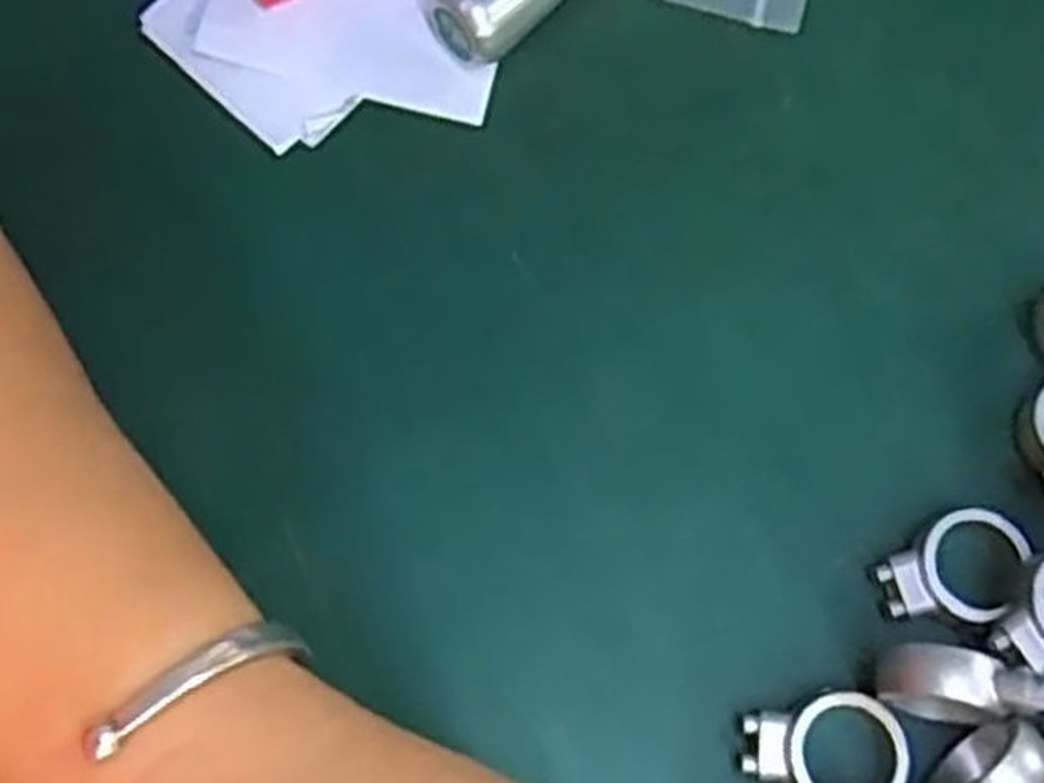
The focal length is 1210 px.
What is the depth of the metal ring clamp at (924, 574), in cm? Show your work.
Edges: (877, 563), (1029, 562)
Real size ≈ 3.4 cm
Apparent size = √((1029 - 877)² + (563 - 562)²) = 152 px
Depth = focal length · real size / apparent size = 1210 · 3.4 / 152 = 27.1 cm
